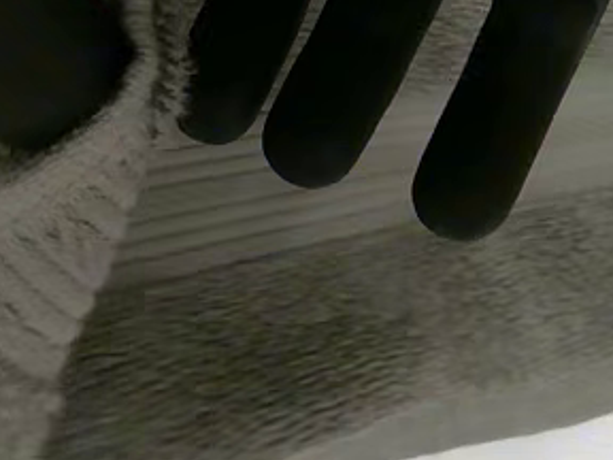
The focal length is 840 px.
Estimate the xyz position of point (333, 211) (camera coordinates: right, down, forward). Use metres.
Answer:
(0.006, -0.005, 0.224)

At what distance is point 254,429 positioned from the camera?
208 mm

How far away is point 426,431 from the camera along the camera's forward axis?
0.767 ft

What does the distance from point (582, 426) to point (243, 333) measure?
0.399ft

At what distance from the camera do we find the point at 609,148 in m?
0.27

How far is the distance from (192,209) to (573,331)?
0.12 meters

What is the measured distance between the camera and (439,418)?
0.771 ft

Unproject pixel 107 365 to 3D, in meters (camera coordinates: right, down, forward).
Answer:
(-0.047, 0.032, 0.197)

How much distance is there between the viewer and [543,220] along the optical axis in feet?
0.83

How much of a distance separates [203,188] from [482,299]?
8.7 centimetres

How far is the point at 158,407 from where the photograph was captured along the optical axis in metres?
0.20

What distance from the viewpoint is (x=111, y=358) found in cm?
19.7

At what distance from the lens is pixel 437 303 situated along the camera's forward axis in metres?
0.23

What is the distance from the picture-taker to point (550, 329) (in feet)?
0.82

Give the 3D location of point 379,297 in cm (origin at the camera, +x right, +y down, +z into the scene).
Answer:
(1.9, 1.8, 22.6)
